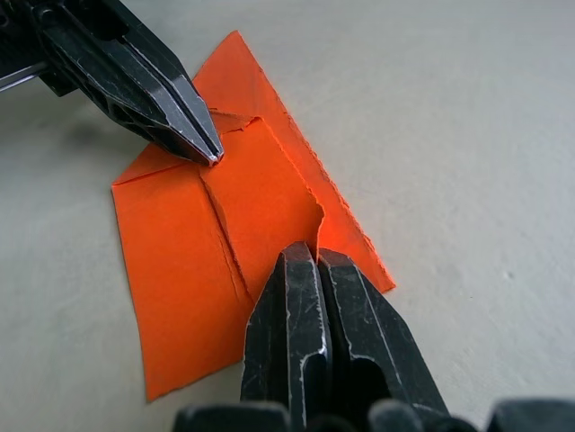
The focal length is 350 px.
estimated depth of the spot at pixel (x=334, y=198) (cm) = 12
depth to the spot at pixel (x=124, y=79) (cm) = 11
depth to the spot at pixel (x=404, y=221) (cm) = 12
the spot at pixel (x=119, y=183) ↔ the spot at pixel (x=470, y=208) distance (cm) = 13
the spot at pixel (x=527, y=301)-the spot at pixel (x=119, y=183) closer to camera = spot at pixel (x=527, y=301)
